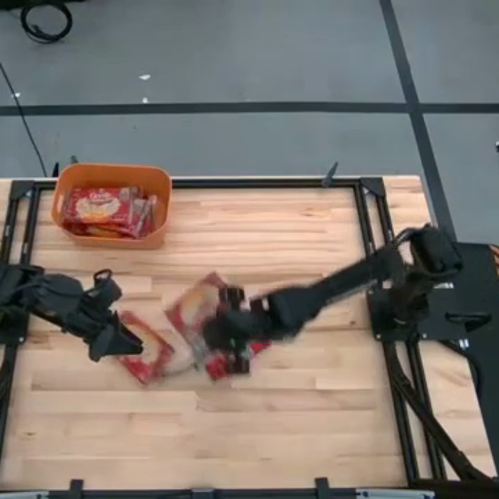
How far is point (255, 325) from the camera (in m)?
0.77
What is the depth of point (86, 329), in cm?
74.8
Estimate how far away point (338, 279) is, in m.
0.71
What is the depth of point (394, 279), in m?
0.66
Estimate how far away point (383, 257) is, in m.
0.67
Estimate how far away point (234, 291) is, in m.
0.91
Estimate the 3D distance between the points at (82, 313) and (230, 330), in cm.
25.2
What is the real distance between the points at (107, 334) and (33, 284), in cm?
13.5
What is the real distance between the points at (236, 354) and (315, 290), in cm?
24.4
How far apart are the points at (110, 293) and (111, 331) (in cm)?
8.0
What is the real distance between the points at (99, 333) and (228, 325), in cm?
21.6
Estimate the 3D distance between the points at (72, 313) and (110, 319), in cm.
9.0
